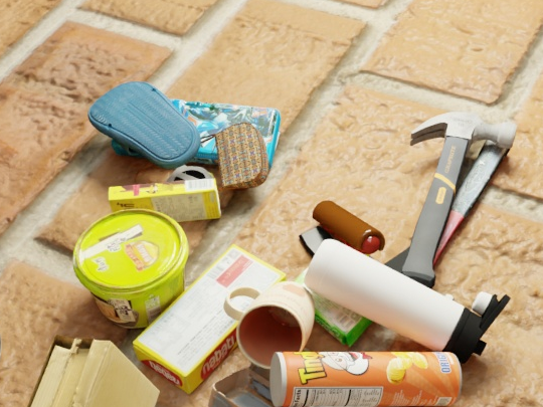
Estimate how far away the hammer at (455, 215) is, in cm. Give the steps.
Opposite edges: (504, 148), (401, 272)
Physical size across the view ≈ 21.9 cm
Size in pixels = √((504 - 401)² + (272 - 148)²) = 161 px
Focal length ≈ 920 px
Depth = focal length × physical size / size in pixels = 920 × 21.9 / 161 = 125.1 cm
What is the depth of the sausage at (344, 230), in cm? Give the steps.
Opposite edges: (314, 206), (382, 249)
Physical size across the view ≈ 10.6 cm
Size in pixels = √((382 - 314)² + (249 - 206)²) = 80 px
Depth = focal length × physical size / size in pixels = 920 × 10.6 / 80 = 121.9 cm
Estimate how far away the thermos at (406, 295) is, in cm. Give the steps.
Opposite edges: (306, 270), (486, 330)
Physical size across the view ≈ 22.9 cm
Size in pixels = √((486 - 306)² + (330 - 270)²) = 190 px
Depth = focal length × physical size / size in pixels = 920 × 22.9 / 190 = 110.9 cm
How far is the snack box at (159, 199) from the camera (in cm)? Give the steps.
Opposite edges: (111, 207), (219, 198)
Physical size across the view ≈ 15.2 cm
Size in pixels = √((219 - 111)² + (207 - 198)²) = 108 px
Depth = focal length × physical size / size in pixels = 920 × 15.2 / 108 = 129.5 cm
